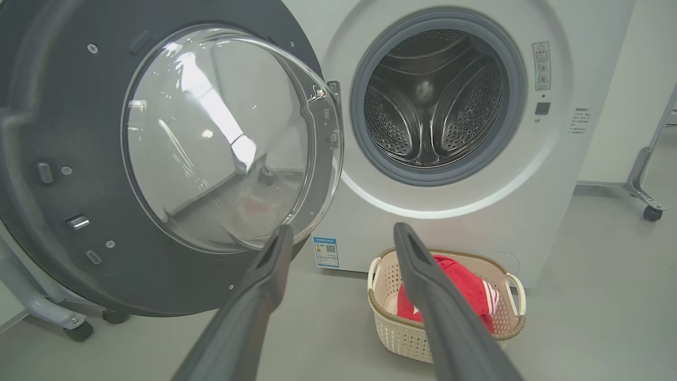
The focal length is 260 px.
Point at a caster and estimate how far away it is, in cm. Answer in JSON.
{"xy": [79, 331], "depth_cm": 51.3}
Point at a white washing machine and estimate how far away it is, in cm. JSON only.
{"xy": [466, 217], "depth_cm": 58.5}
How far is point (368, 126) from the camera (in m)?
0.570
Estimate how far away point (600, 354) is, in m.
0.551
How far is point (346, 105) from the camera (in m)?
0.550
